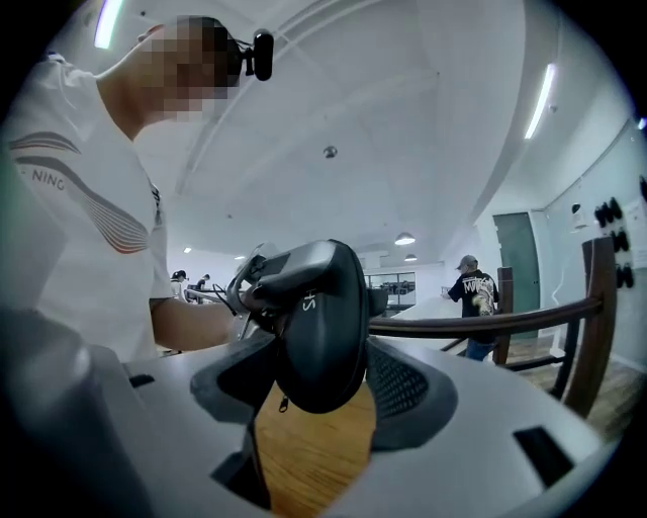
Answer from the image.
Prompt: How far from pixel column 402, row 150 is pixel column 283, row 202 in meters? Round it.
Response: About 3.0 metres.

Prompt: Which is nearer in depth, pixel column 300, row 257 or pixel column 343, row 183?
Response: Pixel column 300, row 257.

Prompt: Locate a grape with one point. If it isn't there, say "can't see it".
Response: can't see it

